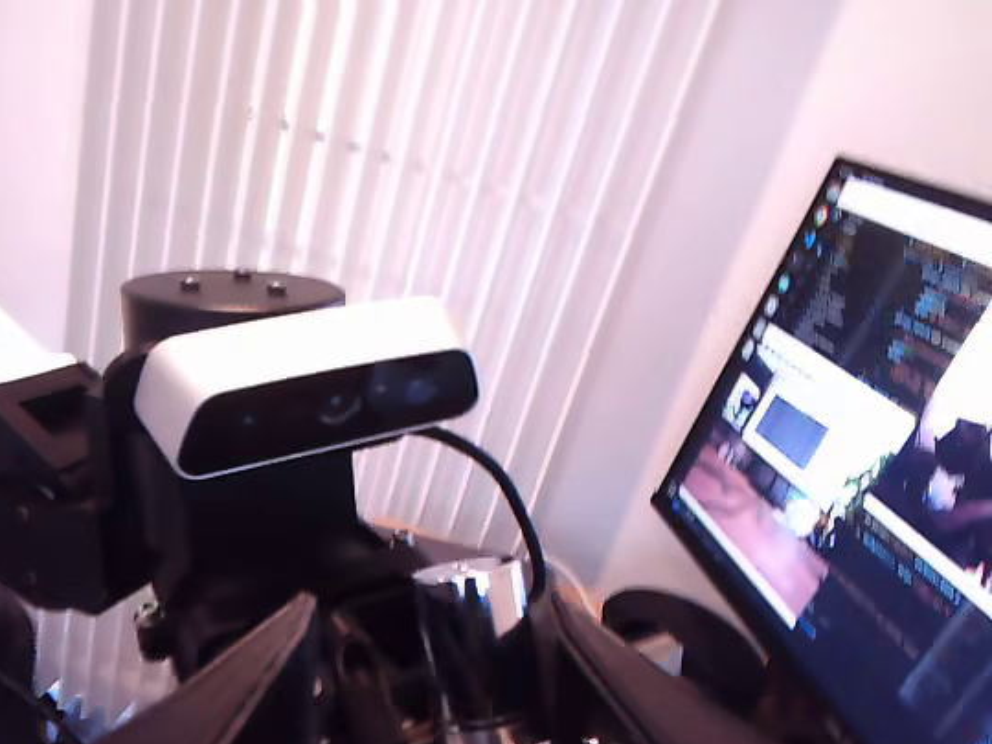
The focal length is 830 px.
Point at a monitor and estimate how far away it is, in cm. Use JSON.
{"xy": [827, 487], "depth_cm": 65.5}
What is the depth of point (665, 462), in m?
0.903
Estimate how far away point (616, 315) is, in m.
0.846
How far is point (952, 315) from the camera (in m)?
0.574
